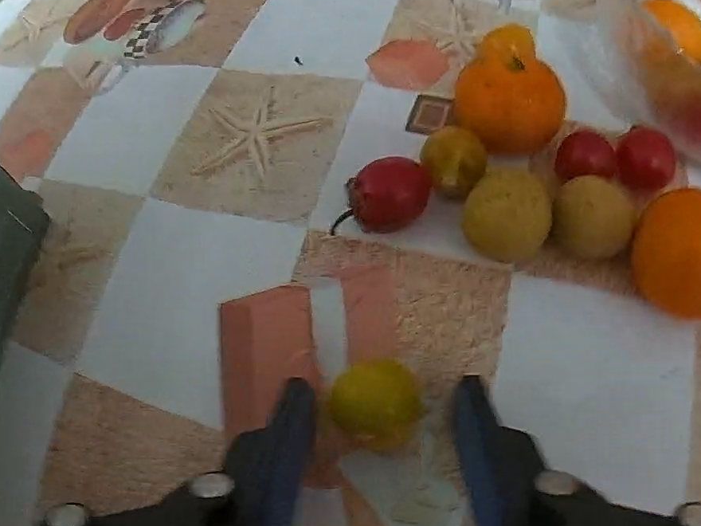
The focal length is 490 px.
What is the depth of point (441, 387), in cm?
12.8
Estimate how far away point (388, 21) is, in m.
0.191
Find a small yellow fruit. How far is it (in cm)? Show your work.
Position in the image: (375, 403)
Edges: (343, 371), (413, 436)
Size in the image = sqrt((413 - 343)**2 + (436 - 371)**2) = 96 px
Real size ~ 2.4 cm
Distance = focal length * real size / size in the image = 490 * 2.4 / 96 = 12.2 cm
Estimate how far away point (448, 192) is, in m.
0.145
